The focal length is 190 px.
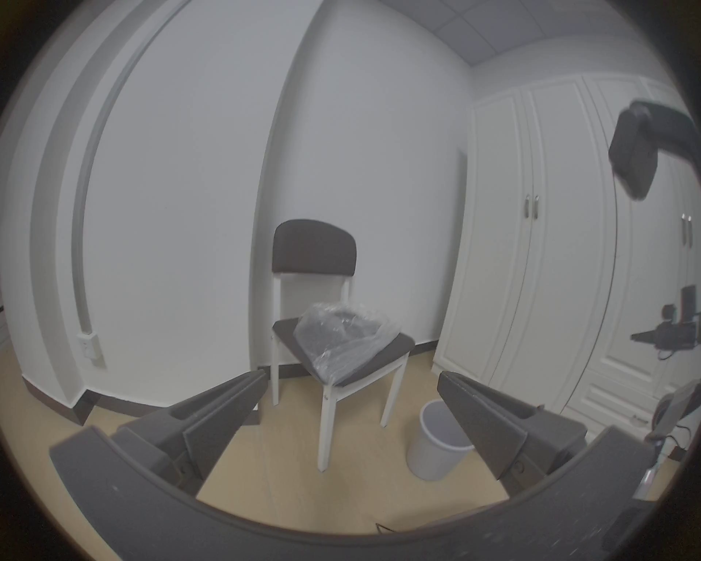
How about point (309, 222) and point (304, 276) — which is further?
point (304, 276)

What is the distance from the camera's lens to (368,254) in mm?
999

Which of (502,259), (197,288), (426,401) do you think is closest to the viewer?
(197,288)

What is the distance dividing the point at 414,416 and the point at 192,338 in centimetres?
96.4

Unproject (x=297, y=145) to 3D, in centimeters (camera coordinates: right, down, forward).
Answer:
(-24.5, -60.8, 72.1)

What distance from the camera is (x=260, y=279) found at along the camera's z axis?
2.578ft

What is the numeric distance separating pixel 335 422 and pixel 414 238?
3.494 feet

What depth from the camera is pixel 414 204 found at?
41.75 inches

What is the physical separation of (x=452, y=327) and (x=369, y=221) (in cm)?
78.1

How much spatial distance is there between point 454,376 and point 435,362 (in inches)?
50.05

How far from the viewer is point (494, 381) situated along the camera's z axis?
2.464 ft

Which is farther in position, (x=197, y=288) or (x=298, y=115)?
(x=298, y=115)

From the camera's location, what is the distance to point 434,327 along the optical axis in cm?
140.1

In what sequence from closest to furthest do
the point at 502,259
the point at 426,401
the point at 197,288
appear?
the point at 197,288
the point at 502,259
the point at 426,401

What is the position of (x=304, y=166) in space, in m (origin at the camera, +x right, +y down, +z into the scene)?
(-0.211, -0.517, 0.759)

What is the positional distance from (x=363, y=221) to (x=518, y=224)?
77.5cm

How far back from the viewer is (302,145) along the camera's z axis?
0.730m

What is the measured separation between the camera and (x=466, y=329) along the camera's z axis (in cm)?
94.5

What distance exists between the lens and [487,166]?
0.801m

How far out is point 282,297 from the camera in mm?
844

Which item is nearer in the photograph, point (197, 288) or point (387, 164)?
point (197, 288)

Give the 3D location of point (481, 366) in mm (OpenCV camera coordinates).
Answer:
(695, 457, 838)

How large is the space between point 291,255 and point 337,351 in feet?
1.233
